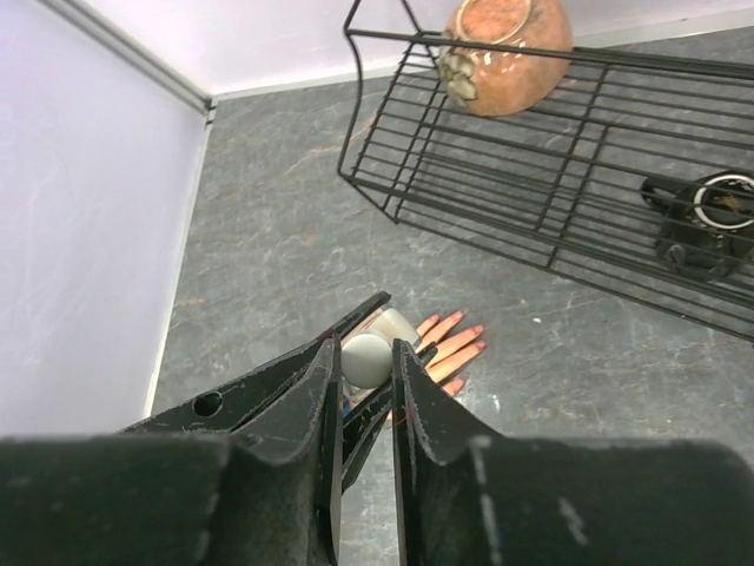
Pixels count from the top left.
1. Suppose the brown jar at pixel (x=507, y=58) gets bumped leftward in the photo. Does that move it toward the centre?
1. no
2. yes
2. yes
2. To slide the brown jar at pixel (x=507, y=58) away from the centre of the photo, which side of it should you push on, left or right?
1. left
2. right
1. left
